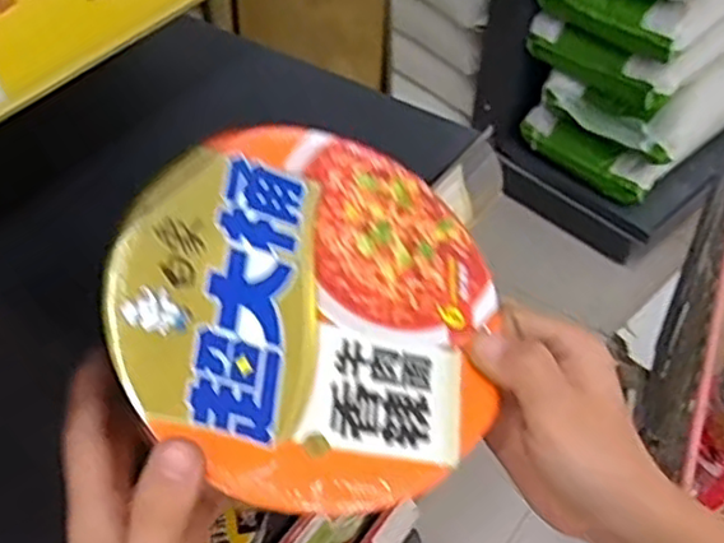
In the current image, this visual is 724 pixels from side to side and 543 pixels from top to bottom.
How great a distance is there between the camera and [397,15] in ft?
7.039

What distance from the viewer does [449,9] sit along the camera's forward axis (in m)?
2.042

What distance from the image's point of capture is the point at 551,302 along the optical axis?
1770 mm

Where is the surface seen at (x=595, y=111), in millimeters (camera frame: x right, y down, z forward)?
(531, -353, 1832)

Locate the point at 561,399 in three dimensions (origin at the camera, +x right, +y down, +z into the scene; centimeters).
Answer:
(7.5, 4.9, 29.2)

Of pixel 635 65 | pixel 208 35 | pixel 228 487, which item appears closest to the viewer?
pixel 228 487

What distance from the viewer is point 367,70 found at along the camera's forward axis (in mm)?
960

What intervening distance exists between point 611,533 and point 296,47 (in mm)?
792

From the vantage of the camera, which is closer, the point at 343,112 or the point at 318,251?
the point at 318,251

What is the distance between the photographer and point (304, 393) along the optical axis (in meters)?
0.275

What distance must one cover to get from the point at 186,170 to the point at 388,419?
0.381 ft

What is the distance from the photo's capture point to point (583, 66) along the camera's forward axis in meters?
1.802

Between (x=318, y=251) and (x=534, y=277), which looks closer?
(x=318, y=251)

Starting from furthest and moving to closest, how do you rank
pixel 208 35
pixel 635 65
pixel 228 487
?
pixel 635 65 > pixel 208 35 > pixel 228 487

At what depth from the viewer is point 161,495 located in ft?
0.782

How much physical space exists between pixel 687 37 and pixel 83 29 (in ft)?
5.294

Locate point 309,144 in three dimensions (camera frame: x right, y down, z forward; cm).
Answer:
(-2.0, -4.8, 31.5)

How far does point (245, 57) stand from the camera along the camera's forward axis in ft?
2.178

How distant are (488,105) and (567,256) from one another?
0.463 m

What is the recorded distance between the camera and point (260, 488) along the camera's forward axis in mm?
254

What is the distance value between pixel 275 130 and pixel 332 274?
0.061m

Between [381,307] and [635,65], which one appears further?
[635,65]

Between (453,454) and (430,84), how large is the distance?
195.2 centimetres
